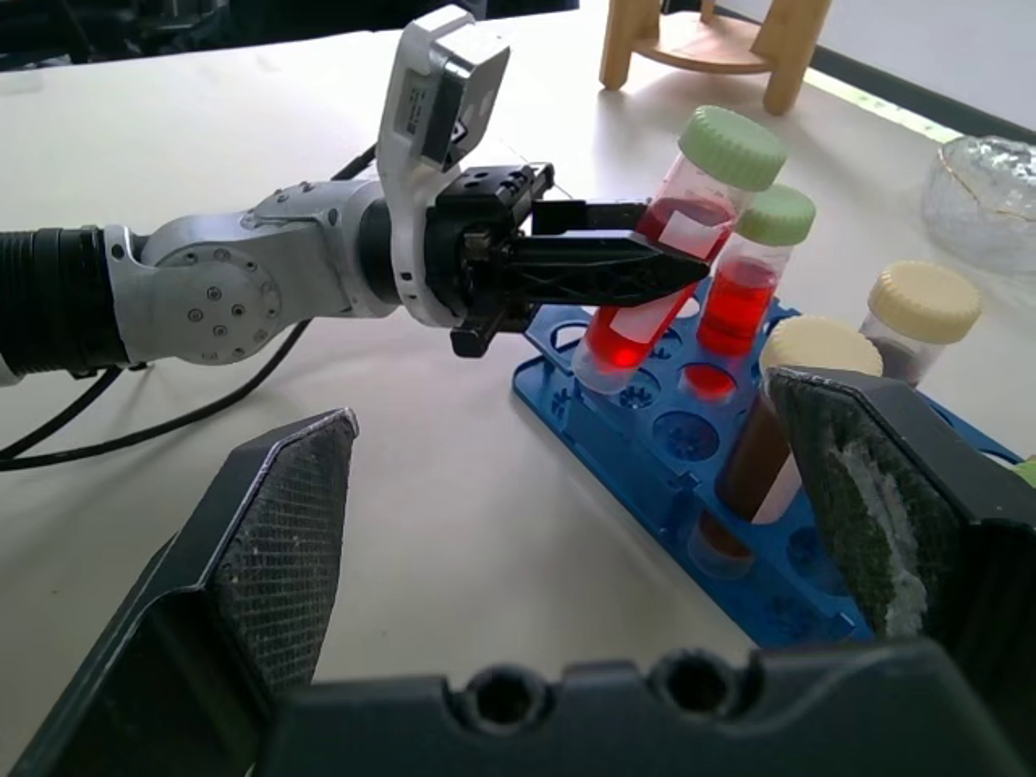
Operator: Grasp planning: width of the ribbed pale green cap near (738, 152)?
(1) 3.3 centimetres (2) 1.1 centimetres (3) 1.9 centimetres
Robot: 1
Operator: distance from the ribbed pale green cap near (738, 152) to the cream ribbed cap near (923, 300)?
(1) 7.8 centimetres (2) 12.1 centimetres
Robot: 1
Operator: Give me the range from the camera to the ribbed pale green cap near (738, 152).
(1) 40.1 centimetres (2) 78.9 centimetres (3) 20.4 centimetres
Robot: 3
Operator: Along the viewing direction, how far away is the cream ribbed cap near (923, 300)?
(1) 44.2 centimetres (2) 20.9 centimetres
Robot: 2
